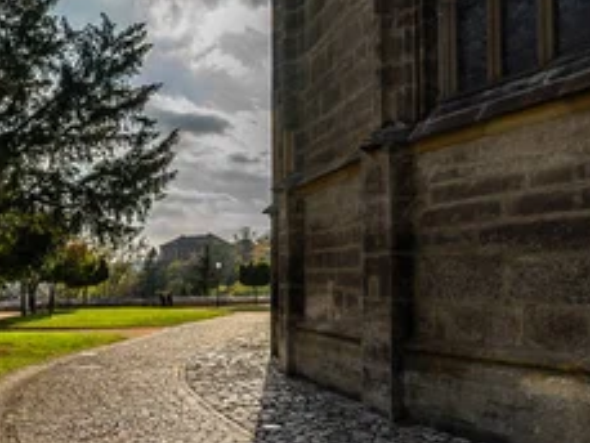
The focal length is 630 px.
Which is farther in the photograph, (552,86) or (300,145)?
(300,145)

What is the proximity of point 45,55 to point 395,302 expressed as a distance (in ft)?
34.8

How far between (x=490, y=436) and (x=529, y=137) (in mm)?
2878

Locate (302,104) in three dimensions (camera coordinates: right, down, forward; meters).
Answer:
(-0.01, -2.07, 11.54)

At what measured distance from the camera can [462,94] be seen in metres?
7.66

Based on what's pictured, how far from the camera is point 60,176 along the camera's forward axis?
559 inches

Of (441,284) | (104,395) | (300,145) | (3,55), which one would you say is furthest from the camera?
(3,55)

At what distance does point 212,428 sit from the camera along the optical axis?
707 cm

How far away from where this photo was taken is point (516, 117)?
6.63 m

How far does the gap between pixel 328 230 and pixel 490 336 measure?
361 centimetres

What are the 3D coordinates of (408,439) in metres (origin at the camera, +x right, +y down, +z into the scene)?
(1.05, 2.24, 6.86)

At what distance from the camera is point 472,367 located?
274 inches

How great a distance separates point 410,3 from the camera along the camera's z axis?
8000 millimetres

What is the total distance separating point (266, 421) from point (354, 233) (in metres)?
2.95

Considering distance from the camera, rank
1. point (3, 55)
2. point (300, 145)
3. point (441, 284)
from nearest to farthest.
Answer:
point (441, 284) < point (300, 145) < point (3, 55)

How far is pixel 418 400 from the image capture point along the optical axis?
24.6 ft

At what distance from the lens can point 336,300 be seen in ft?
31.5

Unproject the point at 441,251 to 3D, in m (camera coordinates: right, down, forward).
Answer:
(1.46, 0.33, 7.41)

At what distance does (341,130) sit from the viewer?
9.72m

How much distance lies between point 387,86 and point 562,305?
3.26 meters

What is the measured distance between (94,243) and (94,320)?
13.6 m

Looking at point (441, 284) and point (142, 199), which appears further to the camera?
point (142, 199)

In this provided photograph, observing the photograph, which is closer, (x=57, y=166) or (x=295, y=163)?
(x=295, y=163)
